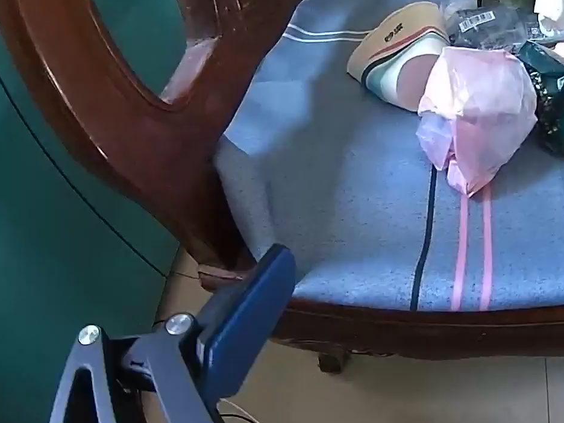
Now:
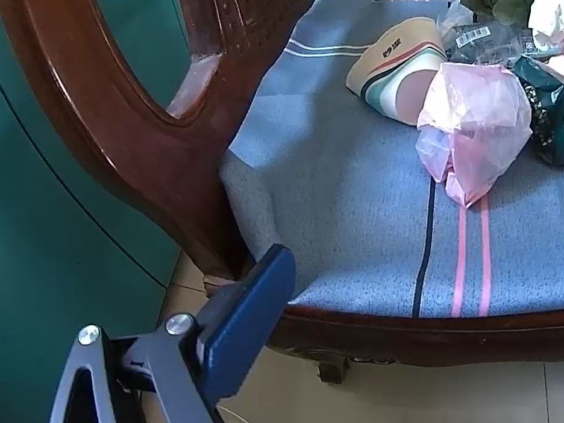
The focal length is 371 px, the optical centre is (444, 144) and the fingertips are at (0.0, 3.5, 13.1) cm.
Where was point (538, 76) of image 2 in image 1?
[544, 62]
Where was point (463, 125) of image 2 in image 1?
[465, 112]
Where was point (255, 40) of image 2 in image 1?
[251, 24]
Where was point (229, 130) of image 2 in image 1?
[223, 116]
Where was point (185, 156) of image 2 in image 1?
[177, 144]
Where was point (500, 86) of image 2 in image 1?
[504, 72]
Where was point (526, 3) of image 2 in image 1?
out of view
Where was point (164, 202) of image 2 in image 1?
[156, 192]
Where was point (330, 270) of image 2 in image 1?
[325, 261]
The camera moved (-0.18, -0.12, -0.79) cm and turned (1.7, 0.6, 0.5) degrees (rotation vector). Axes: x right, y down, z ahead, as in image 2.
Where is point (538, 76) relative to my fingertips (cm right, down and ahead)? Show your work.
In image 1: (544, 62)
Lens distortion: small
Without the rotation = (544, 62) rotated by (-1.7, -0.6, -0.5) degrees = (539, 73)
Disparity in y = 73 − 76 = -3 px, too small to triangulate
Depth by eye ≈ 23.8 cm
Right of the camera ≈ 6.3 cm
Down from the camera ≈ -4.6 cm
Offset = (right, down, depth) − fingertips = (6.3, -4.6, 23.8) − (0.0, 3.5, 13.1) = (6.3, -8.1, 10.7) cm
Between the fingers? no
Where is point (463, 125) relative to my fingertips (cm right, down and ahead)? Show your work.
In image 1: (465, 112)
Lens distortion: small
Without the rotation = (465, 112) rotated by (-1.7, -0.6, -0.5) degrees = (461, 123)
Disparity in x = 461 − 463 = -2 px, too small to triangulate
Depth by eye ≈ 21.5 cm
Right of the camera = (x − centre x) × depth / focal length = (463 − 444) × 21.5 / 371 = 1.1 cm
Down from the camera = (y − centre y) × depth / focal length = (125 − 144) × 21.5 / 371 = -1.1 cm
Offset = (right, down, depth) − fingertips = (1.1, -1.1, 21.5) − (0.0, 3.5, 13.1) = (1.1, -4.6, 8.4) cm
Between the fingers? no
